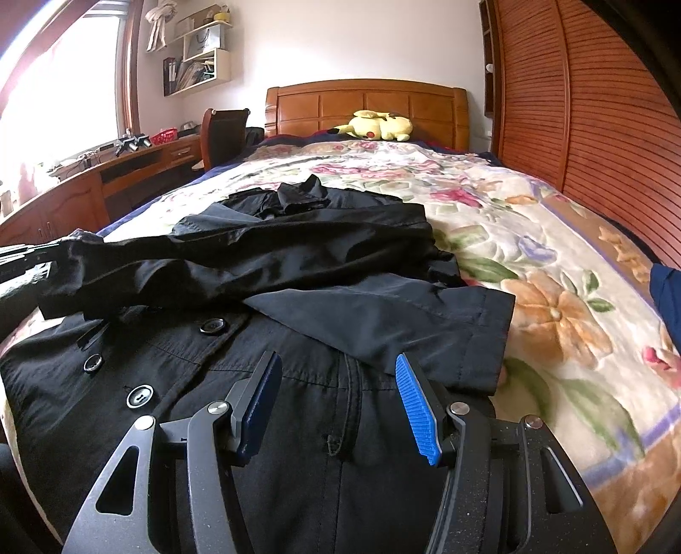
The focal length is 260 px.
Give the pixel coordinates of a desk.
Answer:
(85,188)

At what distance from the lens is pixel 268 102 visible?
57.96 inches

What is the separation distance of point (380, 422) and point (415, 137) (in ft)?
5.678

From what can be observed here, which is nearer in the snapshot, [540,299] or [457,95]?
[540,299]

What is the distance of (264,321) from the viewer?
0.671 ft

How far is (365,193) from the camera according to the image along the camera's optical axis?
17.25 inches

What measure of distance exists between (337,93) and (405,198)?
4.694 ft

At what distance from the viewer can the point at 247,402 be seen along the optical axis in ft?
0.256

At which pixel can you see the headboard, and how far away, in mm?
(366,107), 1398 mm

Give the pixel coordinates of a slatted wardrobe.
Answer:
[596, 107]

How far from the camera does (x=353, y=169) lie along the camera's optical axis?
33.34 inches

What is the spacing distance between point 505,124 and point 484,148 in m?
0.468

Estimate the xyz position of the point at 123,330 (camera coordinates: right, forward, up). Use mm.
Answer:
(-203, 184, -37)

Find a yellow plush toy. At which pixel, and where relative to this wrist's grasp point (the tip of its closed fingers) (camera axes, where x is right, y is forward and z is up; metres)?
(377, 126), offset (0.225, 1.162, 0.985)

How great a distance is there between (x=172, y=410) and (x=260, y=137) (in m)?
1.918

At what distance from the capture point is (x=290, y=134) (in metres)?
1.551

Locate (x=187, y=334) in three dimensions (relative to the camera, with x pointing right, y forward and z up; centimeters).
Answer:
(-12.3, 18.8, -3.6)

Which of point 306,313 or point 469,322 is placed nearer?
point 469,322

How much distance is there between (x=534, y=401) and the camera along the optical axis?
0.132m

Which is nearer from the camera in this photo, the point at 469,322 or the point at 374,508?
the point at 374,508

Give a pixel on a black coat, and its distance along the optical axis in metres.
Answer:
(298,264), 0.238 metres

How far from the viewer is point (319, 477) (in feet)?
0.320
